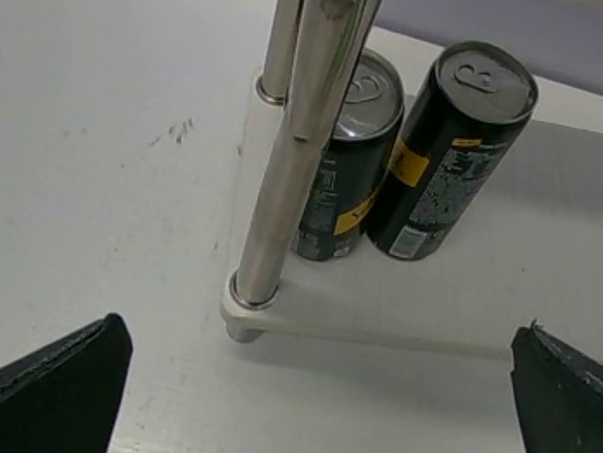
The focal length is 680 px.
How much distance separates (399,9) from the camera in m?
0.612

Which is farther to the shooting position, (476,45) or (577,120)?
(577,120)

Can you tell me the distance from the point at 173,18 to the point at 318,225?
30.1 cm

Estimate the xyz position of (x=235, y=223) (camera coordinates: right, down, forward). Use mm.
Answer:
(-42, -1, 448)

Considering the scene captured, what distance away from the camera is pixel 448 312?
43.7 centimetres

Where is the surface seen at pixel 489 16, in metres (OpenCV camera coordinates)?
(0.167, -0.186, 0.597)

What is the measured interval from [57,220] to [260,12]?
0.865 feet

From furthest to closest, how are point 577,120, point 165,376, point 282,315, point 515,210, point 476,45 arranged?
point 577,120
point 515,210
point 165,376
point 282,315
point 476,45

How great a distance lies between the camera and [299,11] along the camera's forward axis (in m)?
0.433

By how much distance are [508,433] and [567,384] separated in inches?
15.54

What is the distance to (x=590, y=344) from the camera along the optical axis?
1.456 feet

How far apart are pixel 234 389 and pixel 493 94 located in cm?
25.3

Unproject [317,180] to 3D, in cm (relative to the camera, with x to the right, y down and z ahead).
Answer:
(0.8, -2.3, 33.9)

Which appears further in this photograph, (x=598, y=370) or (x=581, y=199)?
(x=581, y=199)

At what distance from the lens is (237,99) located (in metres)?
0.567

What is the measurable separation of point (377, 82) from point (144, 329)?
24.3 cm

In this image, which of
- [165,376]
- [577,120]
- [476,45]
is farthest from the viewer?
[577,120]

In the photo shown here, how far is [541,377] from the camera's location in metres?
0.124

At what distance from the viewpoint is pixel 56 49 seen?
1.835 feet

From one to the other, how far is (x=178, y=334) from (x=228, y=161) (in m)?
0.146

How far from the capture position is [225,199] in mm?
520

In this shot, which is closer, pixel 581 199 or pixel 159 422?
pixel 159 422

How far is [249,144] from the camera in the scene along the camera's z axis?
1.590 ft
